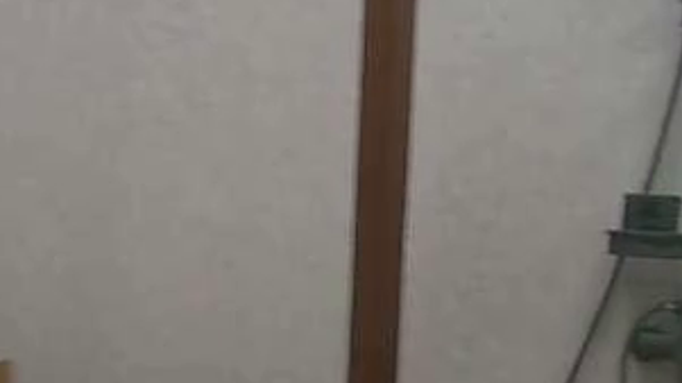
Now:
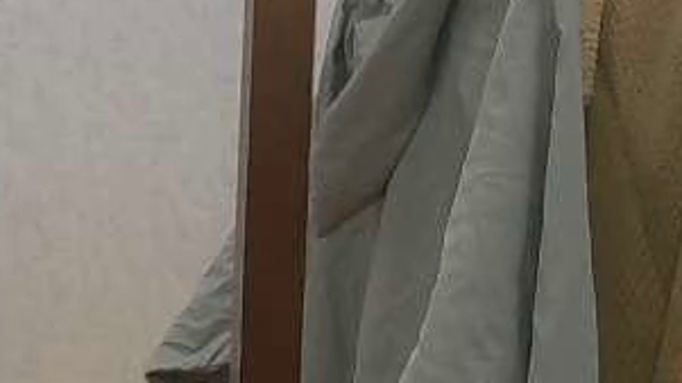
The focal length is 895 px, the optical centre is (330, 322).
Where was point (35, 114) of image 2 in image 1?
out of view
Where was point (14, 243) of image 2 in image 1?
out of view
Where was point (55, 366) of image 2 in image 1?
out of view
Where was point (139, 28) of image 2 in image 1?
out of view
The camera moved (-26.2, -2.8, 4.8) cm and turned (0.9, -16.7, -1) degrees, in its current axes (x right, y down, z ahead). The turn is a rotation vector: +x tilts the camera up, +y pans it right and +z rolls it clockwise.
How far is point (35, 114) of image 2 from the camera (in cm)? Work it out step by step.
Match in image 1: out of view, so can't triangulate
Depth by eye ~ 185.8 cm
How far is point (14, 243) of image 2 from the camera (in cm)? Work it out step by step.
Match in image 1: out of view, so can't triangulate
Depth by eye ~ 187.5 cm
